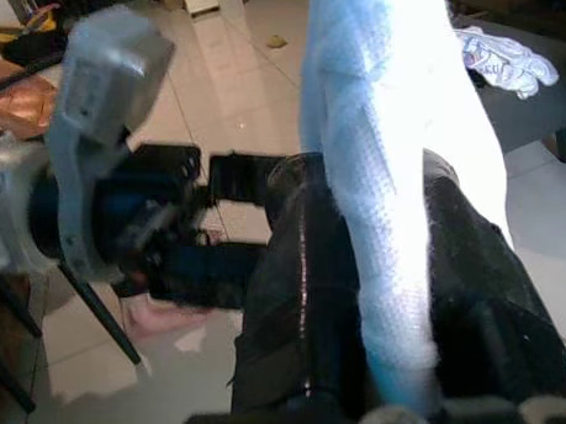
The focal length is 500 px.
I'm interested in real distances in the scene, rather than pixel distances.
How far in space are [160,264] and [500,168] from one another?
14.0 centimetres

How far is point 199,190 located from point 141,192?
0.092 ft

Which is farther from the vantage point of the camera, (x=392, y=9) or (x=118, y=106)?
(x=118, y=106)

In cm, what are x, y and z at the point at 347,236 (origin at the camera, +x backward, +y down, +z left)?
(-6.5, 0.3, -0.9)

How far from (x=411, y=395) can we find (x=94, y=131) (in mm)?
165

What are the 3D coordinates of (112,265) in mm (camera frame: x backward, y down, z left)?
(-218, 23, 73)

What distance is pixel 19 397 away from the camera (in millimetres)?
999

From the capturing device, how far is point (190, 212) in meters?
0.22

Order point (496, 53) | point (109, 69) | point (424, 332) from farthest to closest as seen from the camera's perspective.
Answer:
point (496, 53) → point (109, 69) → point (424, 332)

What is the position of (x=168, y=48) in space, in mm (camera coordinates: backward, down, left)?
(-208, -68, 47)

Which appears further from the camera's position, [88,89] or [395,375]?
[88,89]

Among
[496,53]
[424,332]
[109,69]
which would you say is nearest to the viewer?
[424,332]

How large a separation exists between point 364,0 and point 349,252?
0.03m

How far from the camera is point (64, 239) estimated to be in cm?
21.6

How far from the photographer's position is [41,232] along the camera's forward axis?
0.23 meters

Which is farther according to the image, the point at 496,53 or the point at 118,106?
the point at 496,53

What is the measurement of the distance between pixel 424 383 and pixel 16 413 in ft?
3.81

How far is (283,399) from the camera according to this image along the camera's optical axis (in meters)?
0.07

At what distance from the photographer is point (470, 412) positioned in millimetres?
62

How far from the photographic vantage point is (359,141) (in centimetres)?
5.9

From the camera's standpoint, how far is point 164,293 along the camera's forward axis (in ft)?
0.68

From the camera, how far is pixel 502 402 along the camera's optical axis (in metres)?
0.07
